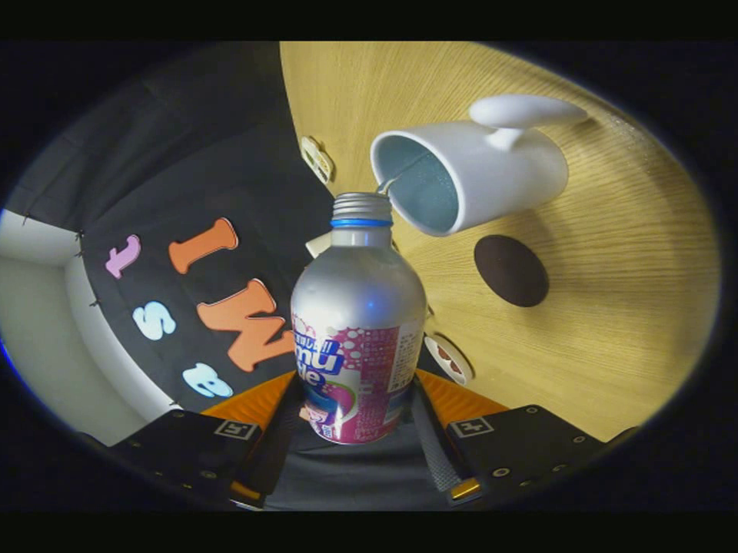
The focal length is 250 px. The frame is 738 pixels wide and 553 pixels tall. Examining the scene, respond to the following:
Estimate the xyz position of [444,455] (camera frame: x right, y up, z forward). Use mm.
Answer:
(27, -67, 61)

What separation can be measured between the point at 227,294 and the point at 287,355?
11.97 inches

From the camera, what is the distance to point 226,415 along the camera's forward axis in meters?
0.077

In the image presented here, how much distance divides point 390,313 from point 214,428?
0.085 m

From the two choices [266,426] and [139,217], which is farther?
[139,217]

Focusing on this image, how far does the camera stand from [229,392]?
2.457 feet

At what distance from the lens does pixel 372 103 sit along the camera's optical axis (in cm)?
20.9

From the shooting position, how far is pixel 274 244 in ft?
2.259

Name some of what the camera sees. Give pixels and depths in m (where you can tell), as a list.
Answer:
- wooden table (617, 307)
- silver metal bottle (357, 307): 0.092 m
- white wall (48, 323)
- dark brown round coaster (510, 270): 0.198 m
- white mug (471, 173): 0.081 m
- black cloth wall (194, 177): 0.571 m

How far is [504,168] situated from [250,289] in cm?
74.2

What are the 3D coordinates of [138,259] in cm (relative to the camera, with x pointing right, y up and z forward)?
(-75.6, 7.9, 57.2)

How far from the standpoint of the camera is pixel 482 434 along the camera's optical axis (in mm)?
63

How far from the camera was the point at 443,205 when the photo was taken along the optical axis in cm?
11.4

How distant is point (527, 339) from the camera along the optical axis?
219mm

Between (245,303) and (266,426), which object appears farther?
(245,303)

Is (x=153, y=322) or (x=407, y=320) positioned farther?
(x=153, y=322)

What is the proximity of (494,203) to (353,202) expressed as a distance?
0.059 meters

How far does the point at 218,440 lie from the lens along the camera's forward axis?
54 mm
